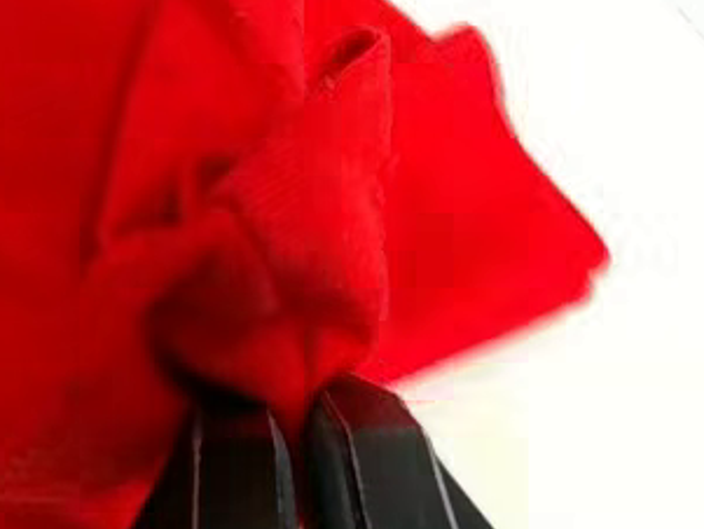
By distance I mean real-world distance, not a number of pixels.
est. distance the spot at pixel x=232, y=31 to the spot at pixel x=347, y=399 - 2.3 inches.
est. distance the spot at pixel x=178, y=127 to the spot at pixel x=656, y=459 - 3.7 inches.
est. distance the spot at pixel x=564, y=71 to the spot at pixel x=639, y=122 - 0.7 inches.
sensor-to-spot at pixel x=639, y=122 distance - 7.3 inches.
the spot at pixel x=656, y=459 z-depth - 5.9 inches.
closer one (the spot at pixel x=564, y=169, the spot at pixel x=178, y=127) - The spot at pixel x=178, y=127.
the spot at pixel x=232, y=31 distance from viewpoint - 4.6 inches.
